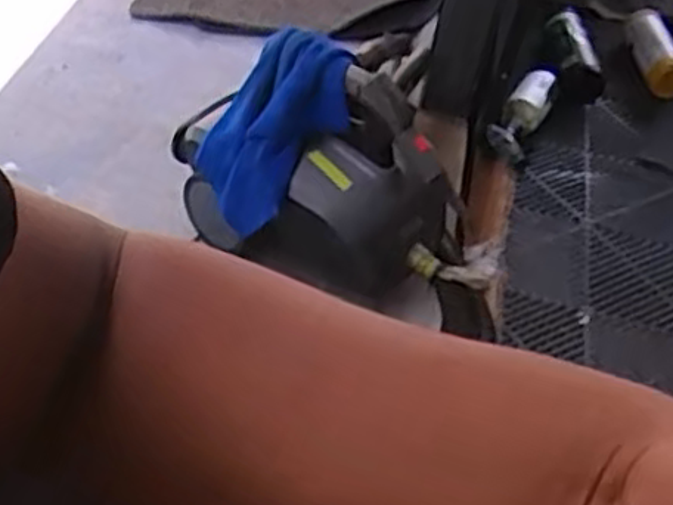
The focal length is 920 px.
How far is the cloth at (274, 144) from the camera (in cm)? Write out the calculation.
Opposite edges: (346, 47), (227, 227)
Physical size: about 29.9 cm
Apparent size = sqrt((346 - 227)^2 + (227 - 47)^2) = 216 px
Depth = focal length * physical size / apparent size = 920 * 29.9 / 216 = 127.4 cm
